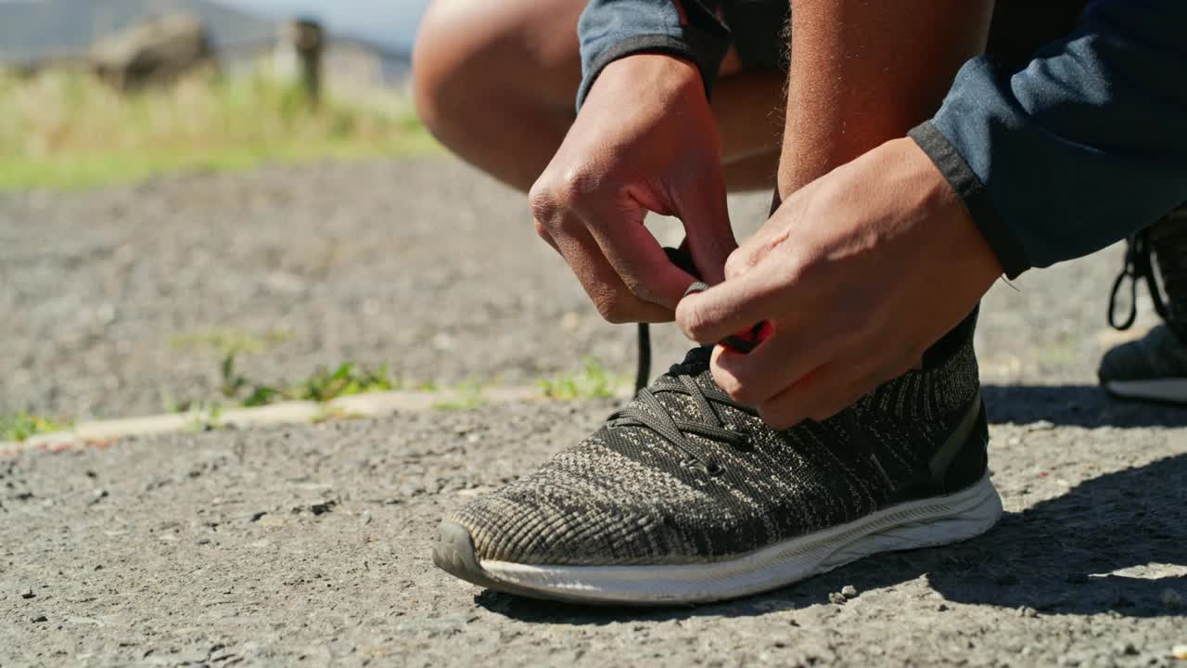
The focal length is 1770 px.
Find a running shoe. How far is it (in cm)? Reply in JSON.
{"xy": [733, 493], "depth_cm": 85.4}
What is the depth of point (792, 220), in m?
0.782
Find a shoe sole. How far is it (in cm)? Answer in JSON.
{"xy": [742, 569], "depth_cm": 84.2}
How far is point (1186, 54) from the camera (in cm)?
76.4
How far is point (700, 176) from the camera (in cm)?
88.8
